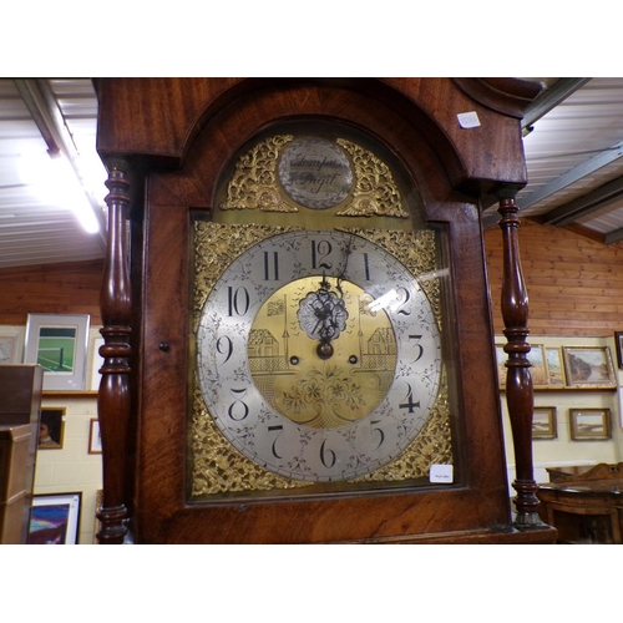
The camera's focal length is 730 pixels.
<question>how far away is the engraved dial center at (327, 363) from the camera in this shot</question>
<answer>34.6 inches.</answer>
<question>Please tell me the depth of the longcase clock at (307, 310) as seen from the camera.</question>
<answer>34.9 inches.</answer>
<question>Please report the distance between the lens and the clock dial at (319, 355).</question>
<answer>34.6 inches.</answer>
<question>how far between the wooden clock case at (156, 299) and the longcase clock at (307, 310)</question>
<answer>7.1 inches.</answer>
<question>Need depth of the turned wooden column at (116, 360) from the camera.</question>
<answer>31.6 inches.</answer>
